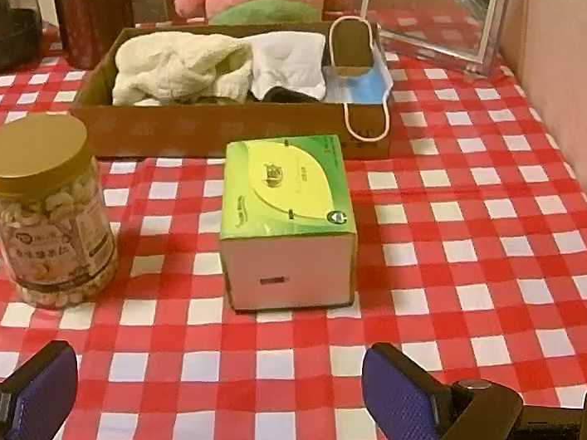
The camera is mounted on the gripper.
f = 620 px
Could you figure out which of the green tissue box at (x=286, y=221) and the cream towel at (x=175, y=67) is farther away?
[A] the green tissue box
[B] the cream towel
[B] the cream towel
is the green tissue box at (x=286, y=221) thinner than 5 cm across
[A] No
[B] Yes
[A] No
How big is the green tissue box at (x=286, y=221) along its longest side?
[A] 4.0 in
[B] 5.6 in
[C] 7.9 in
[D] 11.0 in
[B] 5.6 in
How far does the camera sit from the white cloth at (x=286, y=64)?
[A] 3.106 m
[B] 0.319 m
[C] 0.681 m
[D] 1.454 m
[C] 0.681 m
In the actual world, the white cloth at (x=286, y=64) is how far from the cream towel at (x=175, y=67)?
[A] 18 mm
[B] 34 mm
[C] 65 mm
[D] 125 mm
[D] 125 mm
